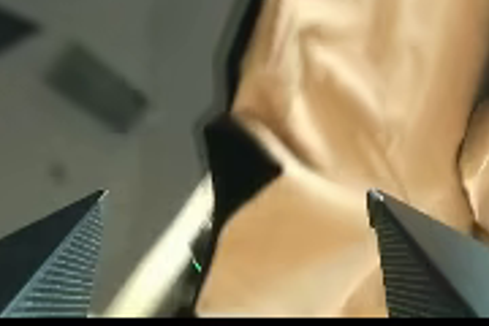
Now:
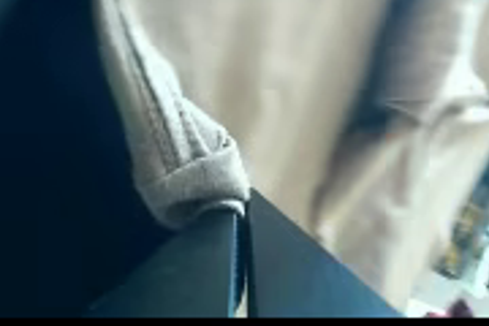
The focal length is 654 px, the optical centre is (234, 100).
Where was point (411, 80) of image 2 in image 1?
out of view
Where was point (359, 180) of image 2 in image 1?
out of view
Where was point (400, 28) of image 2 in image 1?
out of view
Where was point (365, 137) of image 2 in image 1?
out of view
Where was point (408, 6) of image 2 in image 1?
out of view
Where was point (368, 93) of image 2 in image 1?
out of view
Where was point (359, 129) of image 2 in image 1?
[488, 97]
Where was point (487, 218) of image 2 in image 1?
out of view
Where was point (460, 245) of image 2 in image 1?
out of view
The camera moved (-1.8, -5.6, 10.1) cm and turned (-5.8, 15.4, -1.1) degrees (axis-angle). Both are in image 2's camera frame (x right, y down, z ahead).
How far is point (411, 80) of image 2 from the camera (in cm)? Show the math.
Same point in image 1: out of view, so can't triangulate
Depth by eye ≈ 30.9 cm
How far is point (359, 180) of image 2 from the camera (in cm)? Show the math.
Same point in image 1: out of view, so can't triangulate
Depth by eye ≈ 32.9 cm
